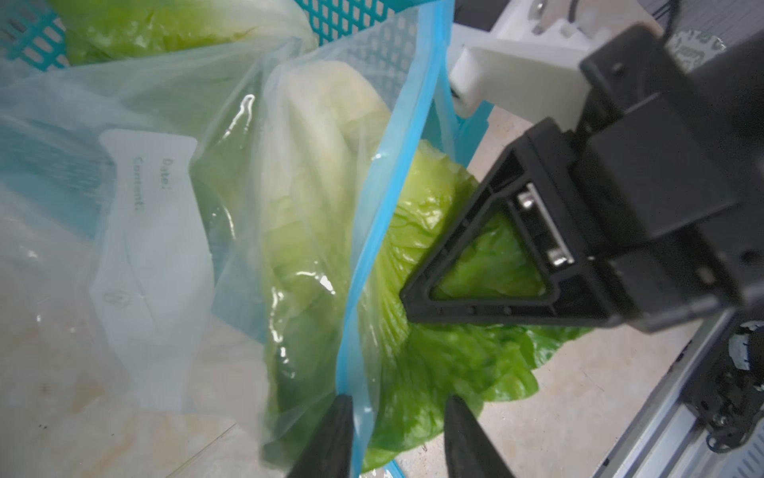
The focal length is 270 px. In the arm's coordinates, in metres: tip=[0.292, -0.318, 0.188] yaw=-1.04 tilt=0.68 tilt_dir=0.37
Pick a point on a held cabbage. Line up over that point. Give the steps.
Held cabbage: pixel (429, 356)
Where the gripper would land: (386, 389)
Gap right in the image ≈ 0.018 m
Gap up in the image ≈ 0.013 m
Image right, in the arm's axes = (cos(yaw), sin(yaw)) = (cos(-1.04), sin(-1.04)) = (0.506, -0.862)
Image up, in the arm's axes = (-sin(yaw), cos(yaw)) = (0.862, 0.506)
Move = gap right × image right + gap up × image up = 0.018 × (0.506, -0.862) + 0.013 × (0.862, 0.506) = (0.020, -0.009) m
New position = tip + move = (0.292, -0.318) + (0.020, -0.009) = (0.312, -0.327) m
Length of the move = √(0.020² + (-0.009)²) = 0.022 m
Lined up before moving (within 0.02 m)? 0.022 ≥ 0.02, so no
